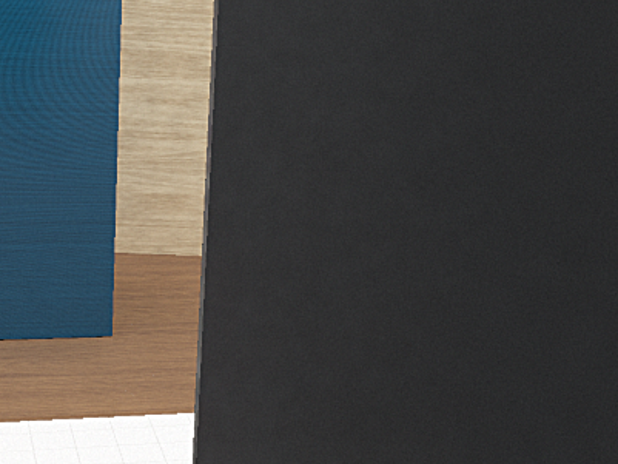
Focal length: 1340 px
Camera distance of the spot at x=290, y=344? Roughly is fine.
roughly 25 cm

What's the range from the camera to the spot at x=313, y=232? Roughly is fine.
roughly 25 cm

Tell me how far into the scene the spot at x=535, y=315 sits, measured from the camera. Roughly is fine.
roughly 26 cm

